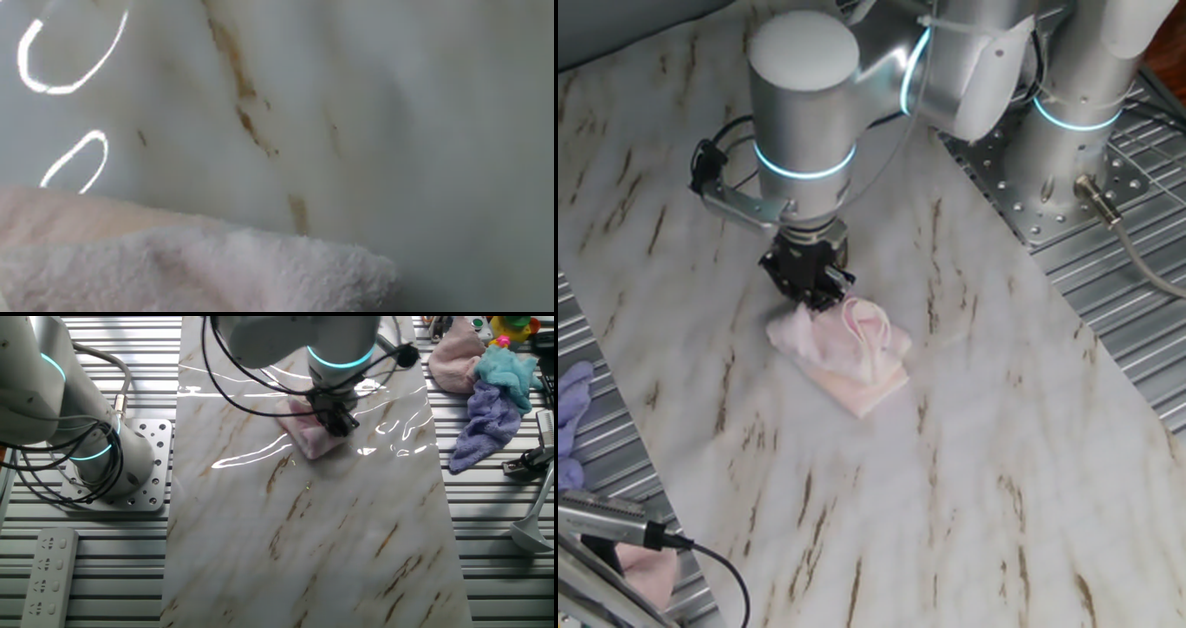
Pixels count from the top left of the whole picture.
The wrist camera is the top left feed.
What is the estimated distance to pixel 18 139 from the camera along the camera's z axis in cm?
31.6

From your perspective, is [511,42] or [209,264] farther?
[511,42]

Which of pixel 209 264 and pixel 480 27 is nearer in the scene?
pixel 209 264

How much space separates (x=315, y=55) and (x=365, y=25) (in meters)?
0.026

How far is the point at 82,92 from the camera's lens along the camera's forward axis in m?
0.317

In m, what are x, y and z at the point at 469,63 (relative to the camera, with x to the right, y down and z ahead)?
(0.087, -0.042, 0.310)

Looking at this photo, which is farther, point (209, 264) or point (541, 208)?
point (541, 208)

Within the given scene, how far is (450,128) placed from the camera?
0.307 meters

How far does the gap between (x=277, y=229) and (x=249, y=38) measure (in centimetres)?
8.7

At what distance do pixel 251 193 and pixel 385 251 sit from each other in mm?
65

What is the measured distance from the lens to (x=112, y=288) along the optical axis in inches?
8.05

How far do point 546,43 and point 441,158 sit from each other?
0.072 meters

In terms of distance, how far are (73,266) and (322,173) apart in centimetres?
13.0

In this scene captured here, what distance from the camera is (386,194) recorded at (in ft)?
1.000

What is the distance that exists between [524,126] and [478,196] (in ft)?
0.126

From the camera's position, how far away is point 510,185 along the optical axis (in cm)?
30.3

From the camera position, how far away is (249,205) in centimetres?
30.7

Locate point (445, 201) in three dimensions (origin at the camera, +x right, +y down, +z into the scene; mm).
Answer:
(75, 20, 303)

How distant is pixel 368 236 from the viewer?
0.303m

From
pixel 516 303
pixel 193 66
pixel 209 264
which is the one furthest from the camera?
pixel 193 66

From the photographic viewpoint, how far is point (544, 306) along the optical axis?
11.63 inches

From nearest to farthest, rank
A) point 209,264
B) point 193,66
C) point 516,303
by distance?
1. point 209,264
2. point 516,303
3. point 193,66

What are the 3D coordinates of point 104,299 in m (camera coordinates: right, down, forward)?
(-0.050, 0.042, 0.204)
